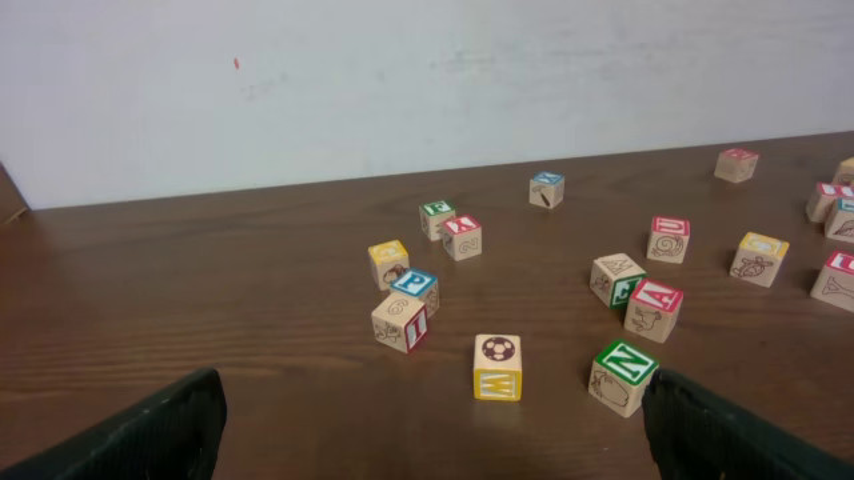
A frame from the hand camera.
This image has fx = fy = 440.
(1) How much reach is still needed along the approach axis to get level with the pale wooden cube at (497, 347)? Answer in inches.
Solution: Approximately 6.0 in.
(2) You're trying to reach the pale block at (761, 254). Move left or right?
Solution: It's right for the pale block at (761, 254).
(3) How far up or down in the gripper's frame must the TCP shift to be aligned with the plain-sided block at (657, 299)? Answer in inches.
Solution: In the end effector's frame, the vertical correction needed to align with the plain-sided block at (657, 299) is 4.0 in down.
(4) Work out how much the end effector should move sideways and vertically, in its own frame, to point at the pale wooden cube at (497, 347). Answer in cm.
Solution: To line the gripper up with the pale wooden cube at (497, 347) in its own frame, it should move 4.4 cm right and 11.5 cm down.
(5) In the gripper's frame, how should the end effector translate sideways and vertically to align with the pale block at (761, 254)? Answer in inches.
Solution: In gripper coordinates, pointing the fingers straight at the pale block at (761, 254) calls for a shift of 10.5 in right and 3.5 in down.
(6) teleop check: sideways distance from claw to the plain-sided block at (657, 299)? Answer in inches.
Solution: 6.4 in right.
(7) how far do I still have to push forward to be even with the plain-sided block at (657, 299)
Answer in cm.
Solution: 18.9 cm forward.
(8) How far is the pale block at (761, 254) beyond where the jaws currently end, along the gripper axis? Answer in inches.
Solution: About 9.3 in along the axis.
